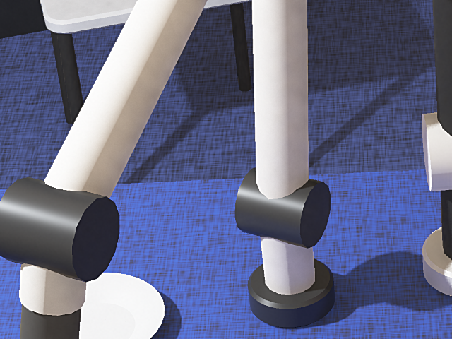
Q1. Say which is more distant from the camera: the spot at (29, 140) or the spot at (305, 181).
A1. spot at (29, 140)

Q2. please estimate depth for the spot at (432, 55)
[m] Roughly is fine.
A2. 4.0

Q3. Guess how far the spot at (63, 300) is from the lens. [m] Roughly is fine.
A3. 1.6

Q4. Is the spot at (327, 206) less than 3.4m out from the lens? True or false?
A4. True

